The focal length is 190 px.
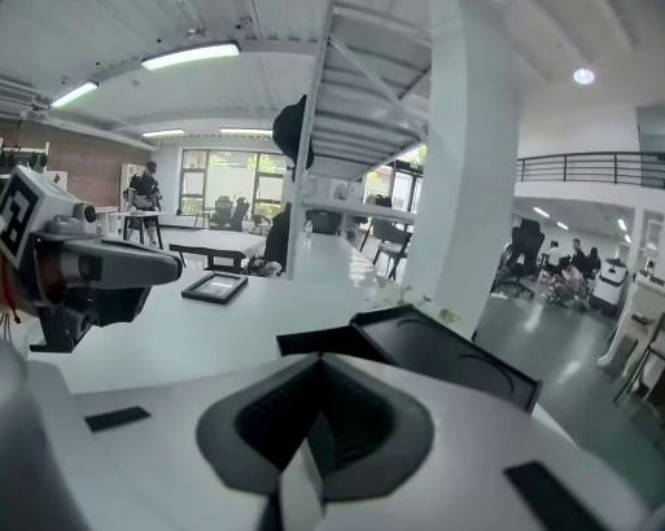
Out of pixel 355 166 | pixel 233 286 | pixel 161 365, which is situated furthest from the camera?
pixel 355 166

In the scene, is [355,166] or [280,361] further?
[355,166]

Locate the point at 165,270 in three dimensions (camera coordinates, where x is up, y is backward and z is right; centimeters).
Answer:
(-0.5, -13.3, -14.0)

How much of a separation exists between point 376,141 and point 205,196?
14.937 ft

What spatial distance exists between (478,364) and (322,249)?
5.563ft

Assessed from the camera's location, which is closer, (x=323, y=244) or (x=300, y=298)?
(x=300, y=298)

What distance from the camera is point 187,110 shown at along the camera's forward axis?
105.26 inches

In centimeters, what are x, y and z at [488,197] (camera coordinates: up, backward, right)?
(19.6, -47.1, 46.2)

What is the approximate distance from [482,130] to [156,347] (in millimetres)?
902

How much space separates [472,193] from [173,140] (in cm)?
600.9

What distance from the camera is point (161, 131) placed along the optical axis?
291.1cm

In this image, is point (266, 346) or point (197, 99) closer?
point (266, 346)

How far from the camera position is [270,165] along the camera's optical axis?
13.118ft

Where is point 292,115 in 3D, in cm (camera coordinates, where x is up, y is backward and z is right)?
(54.0, -58.5, -14.2)

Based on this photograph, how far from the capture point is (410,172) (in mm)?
5148

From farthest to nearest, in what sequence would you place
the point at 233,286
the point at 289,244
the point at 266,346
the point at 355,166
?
the point at 355,166, the point at 289,244, the point at 233,286, the point at 266,346

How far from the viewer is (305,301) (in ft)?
1.57

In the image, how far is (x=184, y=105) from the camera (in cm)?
247.4

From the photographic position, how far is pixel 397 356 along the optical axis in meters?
0.23

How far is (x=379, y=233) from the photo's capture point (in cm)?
163.1

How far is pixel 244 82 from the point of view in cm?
210.3

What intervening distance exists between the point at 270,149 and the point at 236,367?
477.3 centimetres

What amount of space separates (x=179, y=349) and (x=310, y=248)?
5.372ft
